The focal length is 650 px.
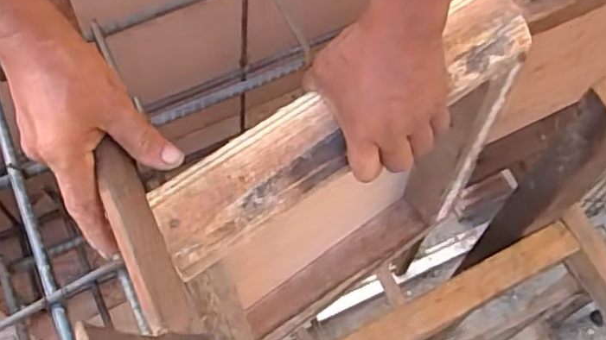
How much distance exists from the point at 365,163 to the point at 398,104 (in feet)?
0.189

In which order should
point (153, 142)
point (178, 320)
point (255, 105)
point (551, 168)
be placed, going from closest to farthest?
1. point (178, 320)
2. point (153, 142)
3. point (551, 168)
4. point (255, 105)

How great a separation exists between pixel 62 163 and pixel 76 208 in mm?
33

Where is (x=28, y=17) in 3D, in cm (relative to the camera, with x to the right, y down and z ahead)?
(-17.5, -9.7, 40.8)

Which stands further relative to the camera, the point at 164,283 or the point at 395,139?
the point at 395,139

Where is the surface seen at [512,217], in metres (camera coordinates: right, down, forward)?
(0.304, 0.070, 0.956)

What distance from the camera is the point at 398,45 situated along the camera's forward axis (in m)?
0.472

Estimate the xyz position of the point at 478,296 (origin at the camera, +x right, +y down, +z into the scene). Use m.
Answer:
(0.244, 0.177, 0.909)

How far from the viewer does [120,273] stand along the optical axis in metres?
0.529

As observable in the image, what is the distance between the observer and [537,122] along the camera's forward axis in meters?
0.986

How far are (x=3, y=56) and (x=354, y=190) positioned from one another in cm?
49.7

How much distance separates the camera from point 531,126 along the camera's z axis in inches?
39.06

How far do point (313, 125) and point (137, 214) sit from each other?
167mm

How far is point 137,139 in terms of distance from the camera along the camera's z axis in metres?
0.440

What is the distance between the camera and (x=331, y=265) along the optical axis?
34.12 inches

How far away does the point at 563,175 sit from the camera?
2.540 feet

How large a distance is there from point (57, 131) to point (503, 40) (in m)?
0.378

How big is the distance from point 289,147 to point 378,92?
0.270 ft

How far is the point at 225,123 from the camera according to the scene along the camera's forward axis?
940 mm

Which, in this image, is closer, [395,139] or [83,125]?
[83,125]

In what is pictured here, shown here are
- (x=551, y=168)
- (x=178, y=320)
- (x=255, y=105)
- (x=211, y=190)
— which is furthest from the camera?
(x=255, y=105)

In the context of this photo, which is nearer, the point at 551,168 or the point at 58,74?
the point at 58,74

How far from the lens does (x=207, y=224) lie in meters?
0.487
